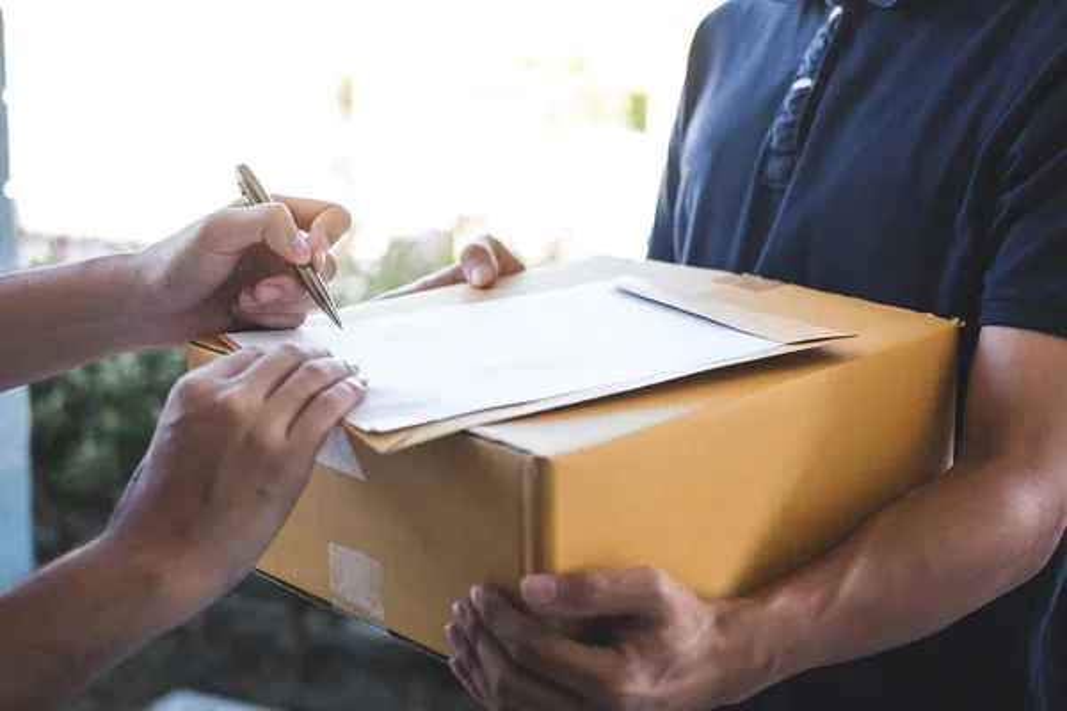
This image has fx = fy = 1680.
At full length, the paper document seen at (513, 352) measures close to 12.9 in.
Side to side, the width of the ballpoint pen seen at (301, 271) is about 0.4 in.
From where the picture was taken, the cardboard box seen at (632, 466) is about 35.3 in away.
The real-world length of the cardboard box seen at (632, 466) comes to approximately 15.9 in.
